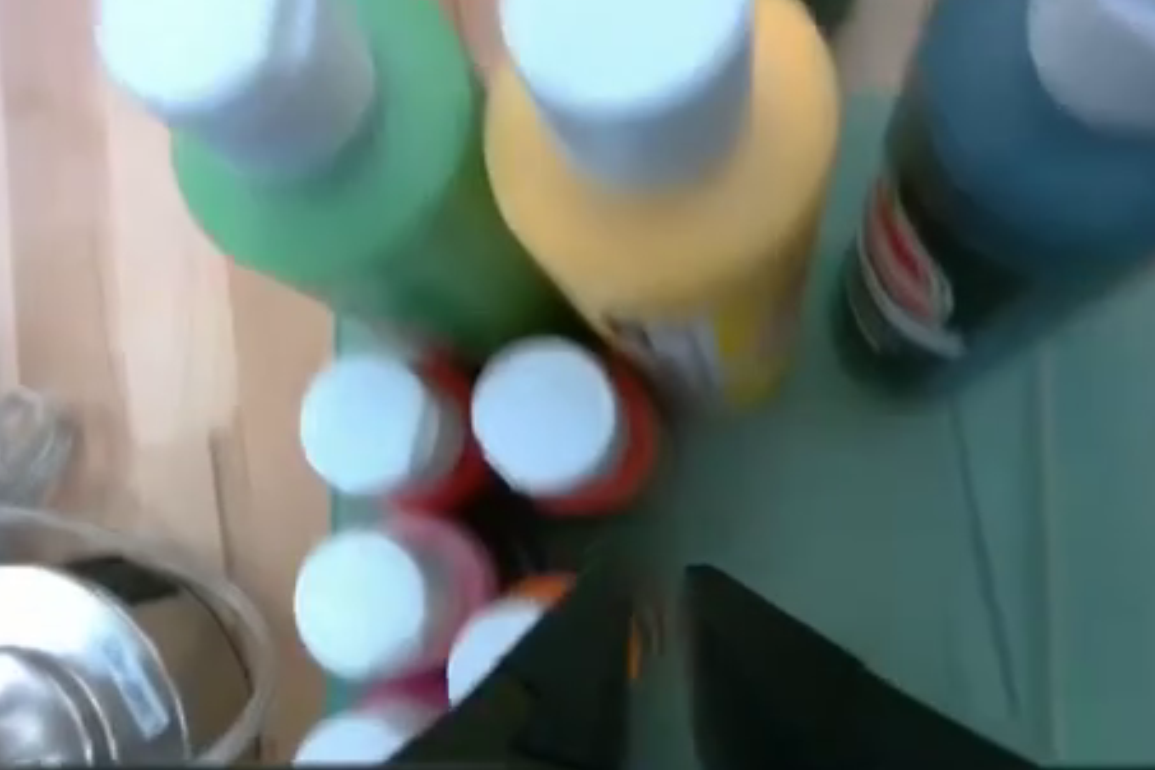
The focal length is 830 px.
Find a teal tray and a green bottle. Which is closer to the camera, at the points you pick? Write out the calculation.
Teal tray: pixel (970, 529), depth ≈ 22.6 cm
Green bottle: pixel (307, 85), depth ≈ 10.3 cm
Compare the depths: 10.3 < 22.6
Answer: green bottle
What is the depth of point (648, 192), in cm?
10.5
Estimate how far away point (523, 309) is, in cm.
16.6
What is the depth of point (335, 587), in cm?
15.4
